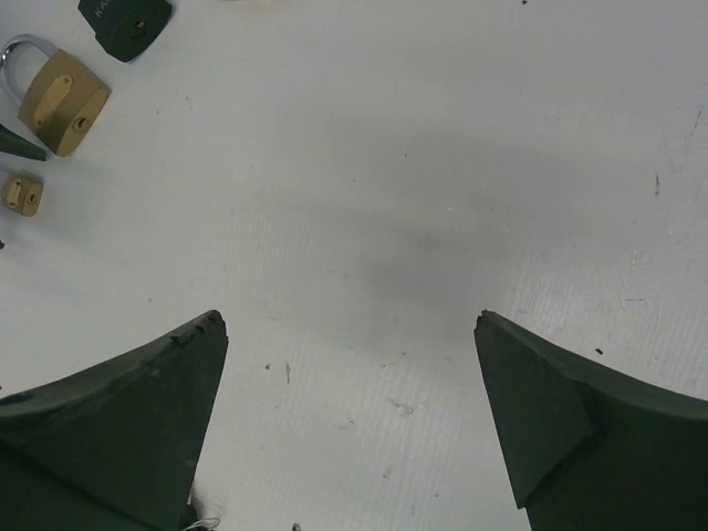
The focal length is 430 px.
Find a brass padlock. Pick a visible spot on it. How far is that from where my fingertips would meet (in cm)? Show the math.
Where the fingertips would meet: pixel (351, 319), depth ≈ 14.9 cm
Brass padlock: pixel (20, 198), depth ≈ 34.9 cm
Forward = object depth − fingertip depth = 34.9 − 14.9 = 20.0 cm
Right of the fingertips ≈ -27.3 cm
Down from the fingertips ≈ -7.5 cm
Straight-line distance = √(forward² + right² + down²) = √(20.0² + (-27.3)² + (-7.5)²) = 34.7 cm
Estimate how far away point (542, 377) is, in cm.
9.8
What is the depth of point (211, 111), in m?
0.316
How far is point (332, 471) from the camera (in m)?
0.307
